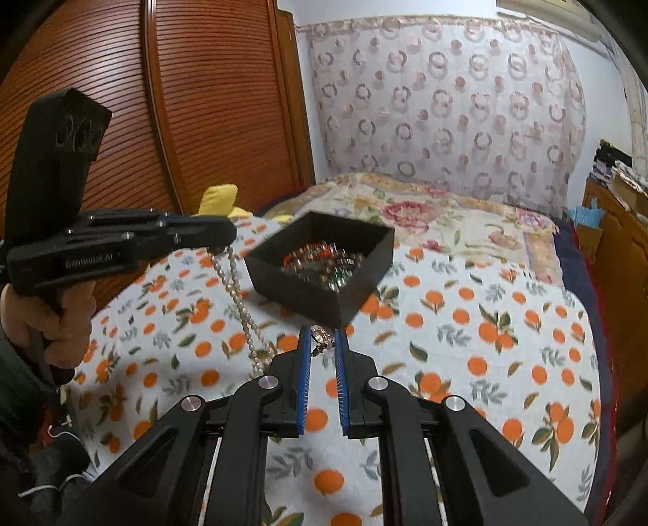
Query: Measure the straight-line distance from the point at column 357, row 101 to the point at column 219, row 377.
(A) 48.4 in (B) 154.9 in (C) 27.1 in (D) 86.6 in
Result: D
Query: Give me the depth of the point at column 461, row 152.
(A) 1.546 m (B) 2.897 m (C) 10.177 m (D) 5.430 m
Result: A
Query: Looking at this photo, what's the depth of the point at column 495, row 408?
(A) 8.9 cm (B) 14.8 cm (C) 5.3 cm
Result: B
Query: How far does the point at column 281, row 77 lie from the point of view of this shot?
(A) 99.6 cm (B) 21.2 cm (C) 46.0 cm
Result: A
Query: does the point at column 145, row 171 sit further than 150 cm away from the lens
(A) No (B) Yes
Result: A
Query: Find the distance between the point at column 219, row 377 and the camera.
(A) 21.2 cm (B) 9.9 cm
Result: A
